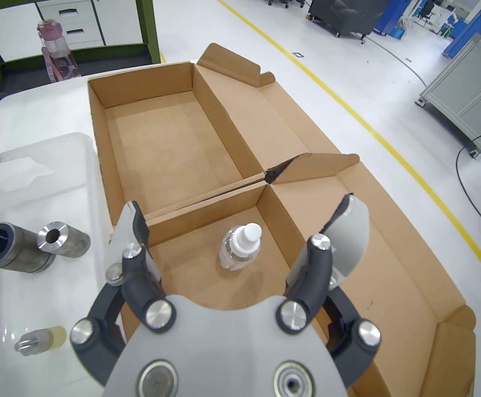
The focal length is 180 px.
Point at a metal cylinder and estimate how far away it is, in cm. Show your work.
Position in the image: (57, 237)
Edge pixels: (59, 255), (67, 224)
Span in pixels = sqrt((67 - 59)**2 + (255 - 224)**2) = 32 px
True span ~ 4.0 cm
Depth = focal length * true span / span in pixels = 180 * 4.0 / 32 = 22.5 cm
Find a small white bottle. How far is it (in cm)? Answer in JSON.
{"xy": [241, 243], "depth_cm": 16.2}
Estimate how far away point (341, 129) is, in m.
1.415
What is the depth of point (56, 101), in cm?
38.3
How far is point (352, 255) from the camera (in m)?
0.083
